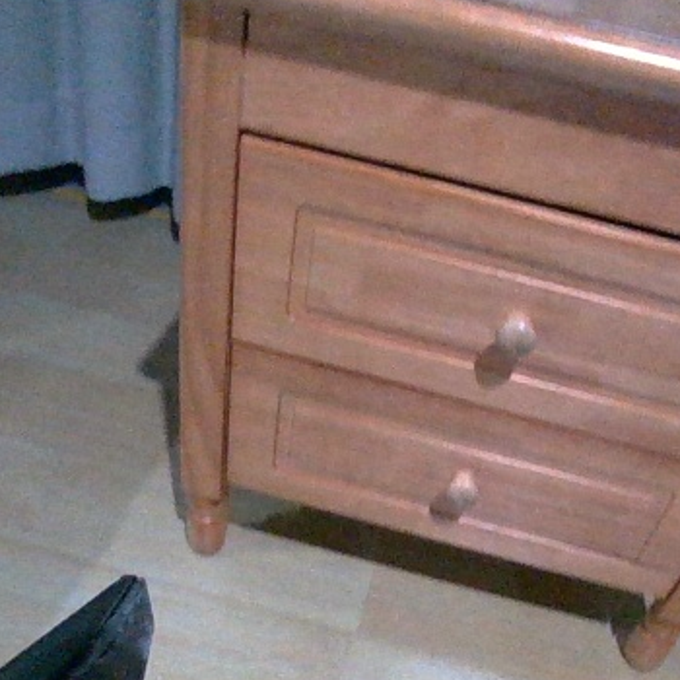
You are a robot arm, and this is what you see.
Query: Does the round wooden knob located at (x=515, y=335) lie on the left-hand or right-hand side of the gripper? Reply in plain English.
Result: The round wooden knob located at (x=515, y=335) is positioned to the gripper's right.
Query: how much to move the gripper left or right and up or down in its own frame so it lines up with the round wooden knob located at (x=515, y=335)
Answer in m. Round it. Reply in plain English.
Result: To center the round wooden knob located at (x=515, y=335) on the tool axis, the gripper moves 0.07 meters to the right and 0.10 meters down.
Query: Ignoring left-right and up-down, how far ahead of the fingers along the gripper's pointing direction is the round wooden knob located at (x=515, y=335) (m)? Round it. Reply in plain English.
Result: In the pointing direction, the distance still to close between the jaws and the round wooden knob located at (x=515, y=335) is 0.36 meters.
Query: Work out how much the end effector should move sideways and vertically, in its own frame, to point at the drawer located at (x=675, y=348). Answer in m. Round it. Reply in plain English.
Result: To center the drawer located at (x=675, y=348) on the tool axis, the gripper moves 0.16 meters to the right and 0.11 meters down.
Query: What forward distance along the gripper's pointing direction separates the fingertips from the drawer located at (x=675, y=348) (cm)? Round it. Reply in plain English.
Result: In the gripper's forward direction, the gap from the tips to the drawer located at (x=675, y=348) measures 35 centimeters.
